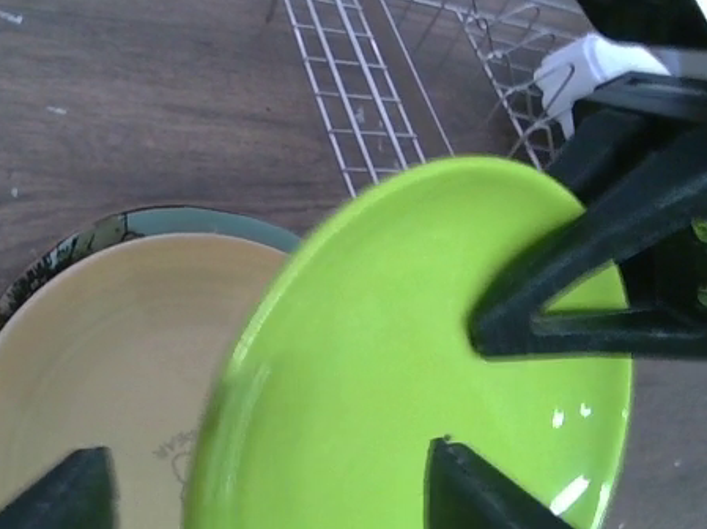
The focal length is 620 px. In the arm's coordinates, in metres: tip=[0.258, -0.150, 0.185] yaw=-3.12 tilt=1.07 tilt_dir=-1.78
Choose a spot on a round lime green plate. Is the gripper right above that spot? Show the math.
Round lime green plate: at (351, 369)
Where the gripper would land: (197, 526)
Error right in the image ≈ 0.036 m
Error up in the image ≈ 0.037 m
Image right, in the arm's axes = (cos(yaw), sin(yaw)) = (cos(-3.12), sin(-3.12)) = (-1.000, -0.022)
Image up, in the arm's axes = (-sin(yaw), cos(yaw)) = (0.022, -1.000)
Move = error right × image right + error up × image up = 0.036 × (-1.000, -0.022) + 0.037 × (0.022, -1.000) = (-0.035, -0.038) m
New position = tip + move = (0.258, -0.150) + (-0.035, -0.038) = (0.223, -0.188) m
Distance to move = √((-0.035)² + (-0.038)²) = 0.052 m
Lined up (within 0.02 m)? 0.052 ≥ 0.02, so no
